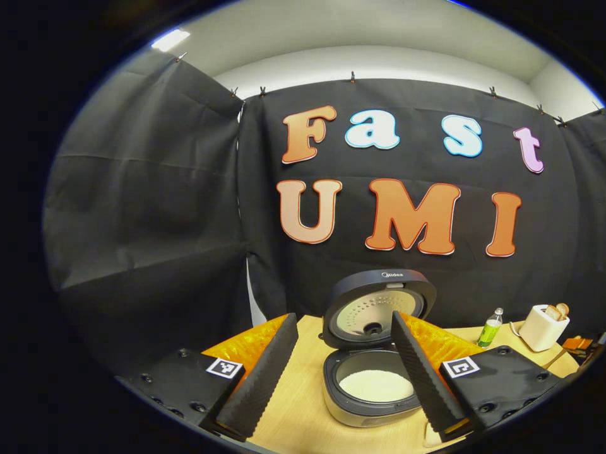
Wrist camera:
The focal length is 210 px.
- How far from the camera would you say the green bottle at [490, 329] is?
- Roughly 34.6 cm from the viewpoint.
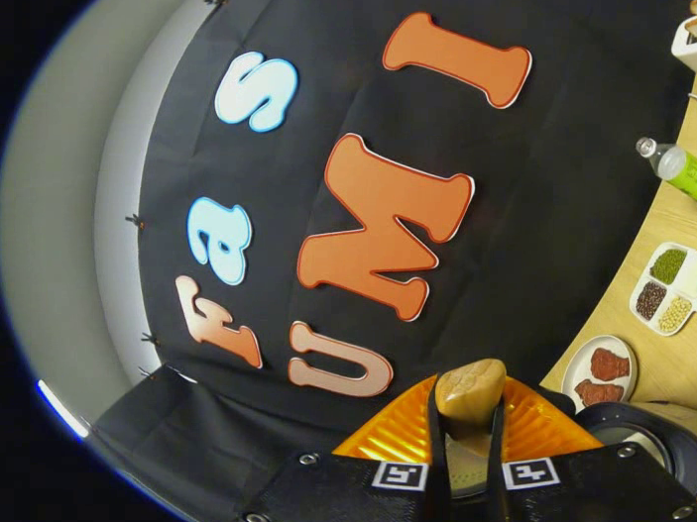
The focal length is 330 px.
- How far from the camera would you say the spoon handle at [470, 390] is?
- Roughly 9.8 cm from the viewpoint.
